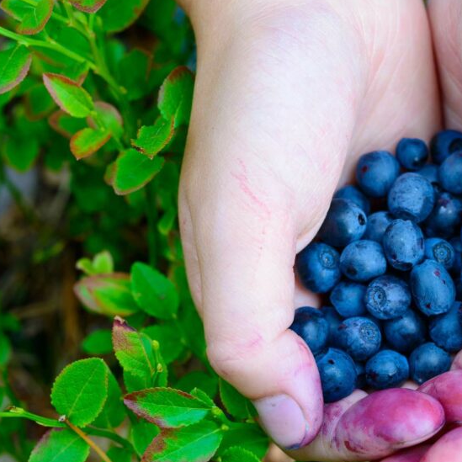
Would you mind estimating how wide the blueberry seen at column 432, row 287 is, in inches? Answer: Around 0.4 inches across.
Depth estimate for the pile of blueberry seen at column 416, row 267, please. Answer in inches. Answer: Looks like 11.8 inches.
